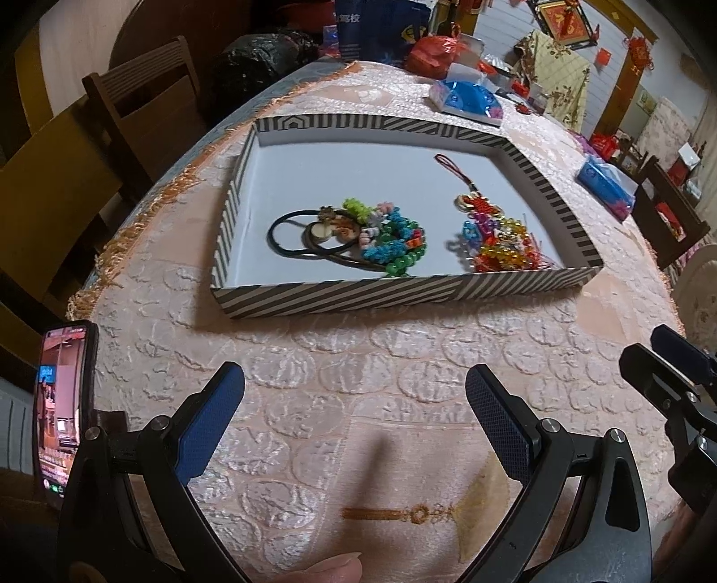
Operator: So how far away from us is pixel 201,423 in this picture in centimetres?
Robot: 7.2 cm
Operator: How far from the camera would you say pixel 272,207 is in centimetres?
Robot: 21.9 cm
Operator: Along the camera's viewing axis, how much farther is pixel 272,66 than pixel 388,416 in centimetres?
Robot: 41.2 cm
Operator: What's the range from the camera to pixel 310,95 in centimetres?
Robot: 38.5 cm
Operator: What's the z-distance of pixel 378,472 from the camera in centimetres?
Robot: 12.5 cm
